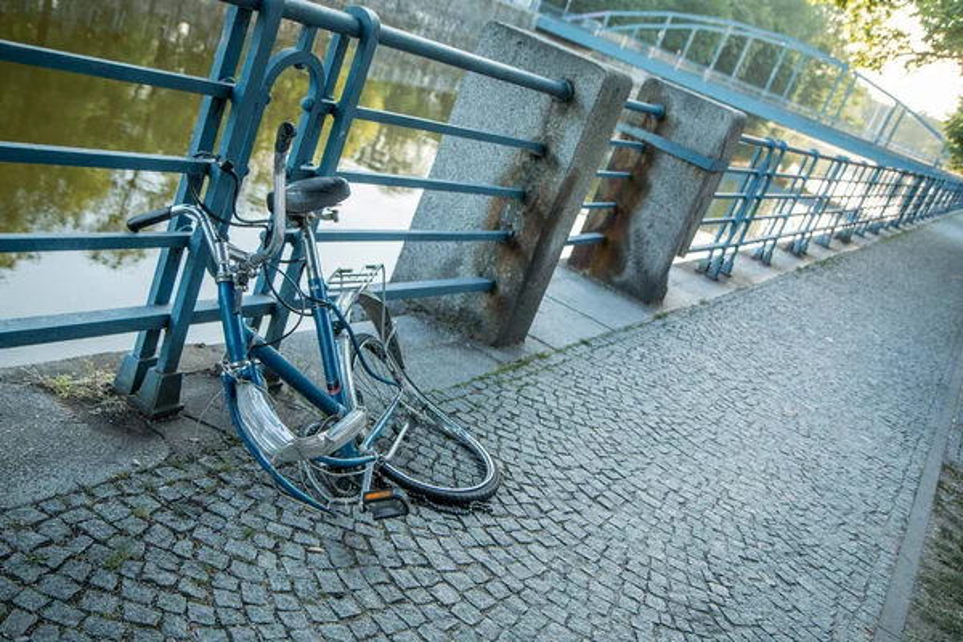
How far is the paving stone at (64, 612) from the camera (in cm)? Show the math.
Edges: (48, 607), (80, 621)
Physical span ≈ 8.8 cm
Span in pixels = √((80 − 48)² + (621 − 607)²) = 35 px
Focal length ≈ 860 px
Depth = focal length × physical span / span in pixels = 860 × 8.8 / 35 = 216.2 cm
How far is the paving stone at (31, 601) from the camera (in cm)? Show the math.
Edges: (12, 601), (49, 600)
Physical span ≈ 9.2 cm
Span in pixels = √((49 − 12)² + (601 − 600)²) = 37 px
Depth = focal length × physical span / span in pixels = 860 × 9.2 / 37 = 213.8 cm
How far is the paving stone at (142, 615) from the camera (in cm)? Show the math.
Edges: (123, 609), (160, 620)
Physical span ≈ 10.0 cm
Span in pixels = √((160 − 123)² + (620 − 609)²) = 39 px
Depth = focal length × physical span / span in pixels = 860 × 10.0 / 39 = 220.5 cm
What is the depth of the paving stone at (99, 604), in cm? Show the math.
Edges: (81, 598), (117, 607)
Physical span ≈ 9.7 cm
Span in pixels = √((117 − 81)² + (607 − 598)²) = 37 px
Depth = focal length × physical span / span in pixels = 860 × 9.7 / 37 = 225.5 cm
